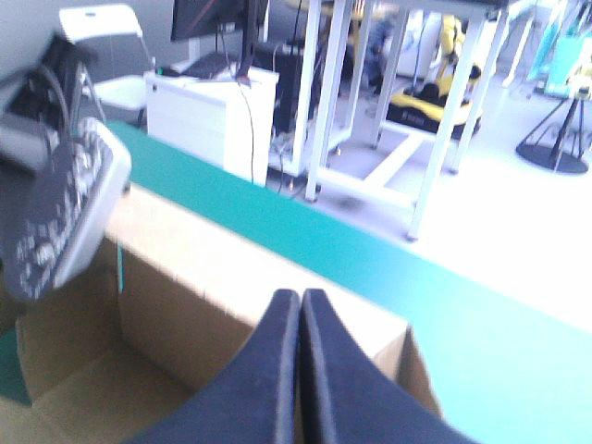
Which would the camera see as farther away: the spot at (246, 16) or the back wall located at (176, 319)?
The spot at (246, 16).
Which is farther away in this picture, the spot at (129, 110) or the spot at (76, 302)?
The spot at (129, 110).
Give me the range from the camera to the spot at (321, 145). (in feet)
7.0 feet.
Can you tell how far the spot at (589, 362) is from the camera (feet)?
1.8 feet.
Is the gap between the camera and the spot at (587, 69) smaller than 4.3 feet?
No.
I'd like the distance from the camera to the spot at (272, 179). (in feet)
7.7 feet.
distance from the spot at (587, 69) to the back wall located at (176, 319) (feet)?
11.0 feet.
